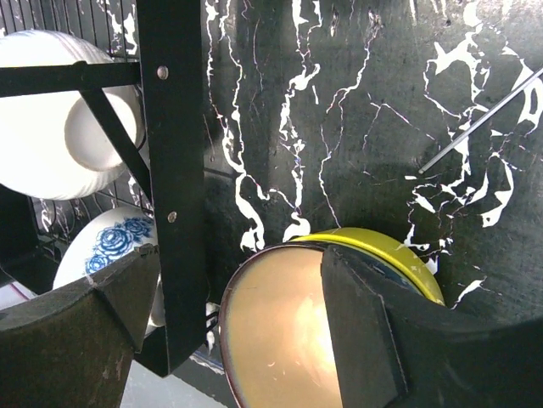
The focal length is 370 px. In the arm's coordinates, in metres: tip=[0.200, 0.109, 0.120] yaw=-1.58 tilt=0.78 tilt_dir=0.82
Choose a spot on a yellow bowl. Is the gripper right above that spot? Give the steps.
Yellow bowl: pixel (360, 238)
Where the gripper would land: (344, 184)
Gap right in the image: about 0.025 m
Gap up in the image: about -0.015 m
Image right, in the arm's axes = (cos(yaw), sin(yaw)) = (cos(-1.58), sin(-1.58)) = (-0.009, -1.000)
Image up, in the arm's axes = (-sin(yaw), cos(yaw)) = (1.000, -0.009)
Move = gap right * image right + gap up * image up = 0.025 * (-0.009, -1.000) + (-0.015) * (1.000, -0.009) = (-0.015, -0.025) m
New position = tip + move = (0.200, 0.109) + (-0.015, -0.025) = (0.185, 0.084) m
Length of the move = sqrt((-0.015)^2 + (-0.025)^2) = 0.029 m
Lined up (within 0.02 m)? 0.029 >= 0.02, so no
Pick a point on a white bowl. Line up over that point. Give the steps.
White bowl: pixel (37, 142)
Where the gripper would land: (344, 184)
Gap right in the image: about -0.151 m
Gap up in the image: about 0.028 m
Image right, in the arm's axes = (cos(yaw), sin(yaw)) = (cos(-1.58), sin(-1.58)) = (-0.009, -1.000)
Image up, in the arm's axes = (-sin(yaw), cos(yaw)) = (1.000, -0.009)
Move = gap right * image right + gap up * image up = -0.151 * (-0.009, -1.000) + 0.028 * (1.000, -0.009) = (0.029, 0.151) m
New position = tip + move = (0.200, 0.109) + (0.029, 0.151) = (0.229, 0.260) m
Length of the move = sqrt(0.029^2 + 0.151^2) = 0.154 m
Already lined up (within 0.02 m)? 0.154 >= 0.02, so no
